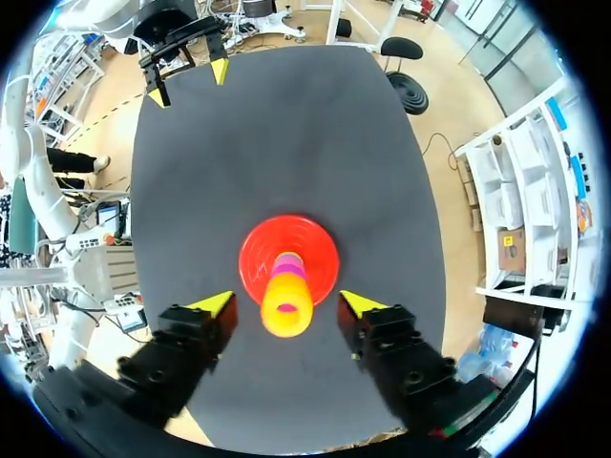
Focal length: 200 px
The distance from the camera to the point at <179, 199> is 14.2 inches.
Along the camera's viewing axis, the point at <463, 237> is 40.8 inches out.
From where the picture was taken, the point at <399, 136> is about 14.4 inches away.
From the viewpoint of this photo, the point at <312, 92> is 14.9 inches away.
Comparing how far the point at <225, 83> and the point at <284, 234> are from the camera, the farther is the point at <225, 83>.
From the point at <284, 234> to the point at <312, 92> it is 12.5 inches.
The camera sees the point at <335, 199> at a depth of 14.1 inches.
